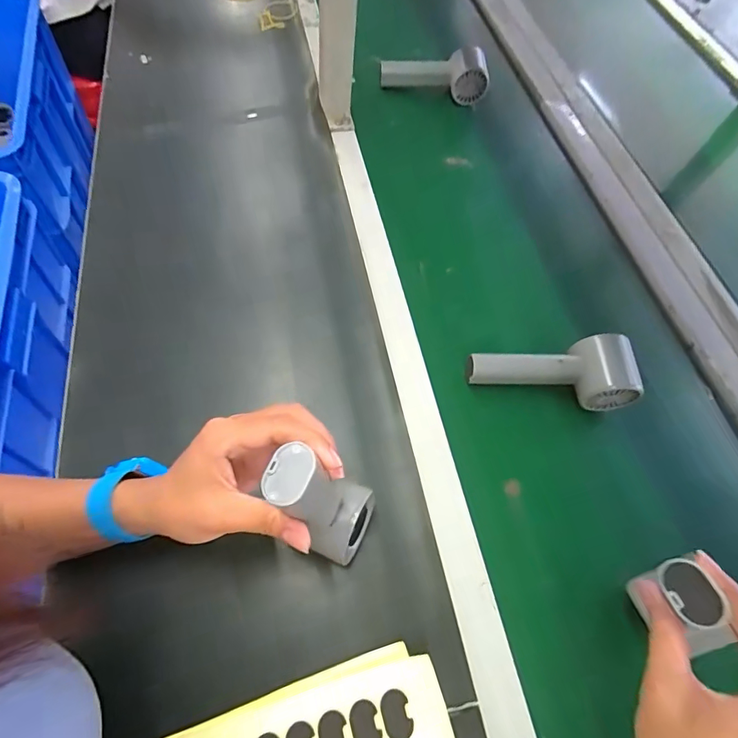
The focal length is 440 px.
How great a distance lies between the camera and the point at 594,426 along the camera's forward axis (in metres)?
0.445

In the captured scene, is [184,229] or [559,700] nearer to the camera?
[559,700]

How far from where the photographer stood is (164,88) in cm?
65.5

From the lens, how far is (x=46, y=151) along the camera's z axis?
0.771m

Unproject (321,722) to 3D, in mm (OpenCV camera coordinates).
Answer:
(-32, 242, 304)

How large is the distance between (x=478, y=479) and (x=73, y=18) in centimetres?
122.2

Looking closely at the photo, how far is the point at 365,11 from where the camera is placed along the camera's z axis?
113.8cm

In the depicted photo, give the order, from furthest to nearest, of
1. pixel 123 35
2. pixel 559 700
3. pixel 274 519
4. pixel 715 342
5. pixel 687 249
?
1. pixel 123 35
2. pixel 687 249
3. pixel 715 342
4. pixel 559 700
5. pixel 274 519

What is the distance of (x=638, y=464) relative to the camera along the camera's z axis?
0.430 meters

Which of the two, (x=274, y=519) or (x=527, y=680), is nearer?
(x=274, y=519)

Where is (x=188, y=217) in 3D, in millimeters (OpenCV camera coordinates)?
(-221, -184, 542)

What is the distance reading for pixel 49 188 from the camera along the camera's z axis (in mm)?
747

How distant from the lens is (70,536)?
0.976 ft

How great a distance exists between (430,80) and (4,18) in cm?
84.0

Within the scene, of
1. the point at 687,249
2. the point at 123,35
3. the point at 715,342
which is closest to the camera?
the point at 715,342

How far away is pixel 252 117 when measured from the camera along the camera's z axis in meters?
0.628

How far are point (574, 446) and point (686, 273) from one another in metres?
0.283

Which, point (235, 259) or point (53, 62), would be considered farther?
point (53, 62)

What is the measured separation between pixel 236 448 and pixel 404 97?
64.3cm

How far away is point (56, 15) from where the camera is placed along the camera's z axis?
3.019ft

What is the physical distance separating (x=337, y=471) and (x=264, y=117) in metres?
0.577

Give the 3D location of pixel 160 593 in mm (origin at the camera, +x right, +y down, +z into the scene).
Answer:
(-182, 196, 388)

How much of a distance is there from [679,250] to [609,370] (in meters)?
0.269
